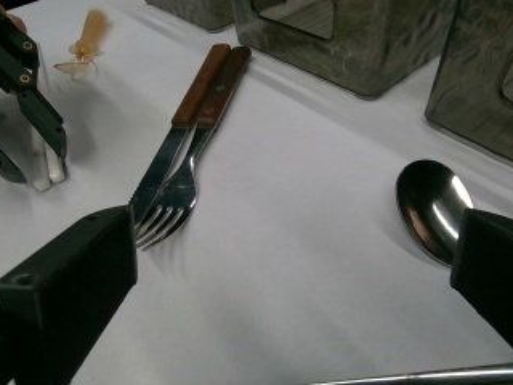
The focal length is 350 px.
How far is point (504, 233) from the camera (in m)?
0.07
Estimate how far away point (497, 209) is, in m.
0.16
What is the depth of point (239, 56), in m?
0.27
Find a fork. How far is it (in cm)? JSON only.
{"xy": [173, 204], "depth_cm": 18.9}
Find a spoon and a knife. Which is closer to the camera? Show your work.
Spoon: pixel (433, 199), depth ≈ 15.3 cm
Knife: pixel (183, 121), depth ≈ 22.7 cm
Depths: 15.3 < 22.7
Answer: spoon
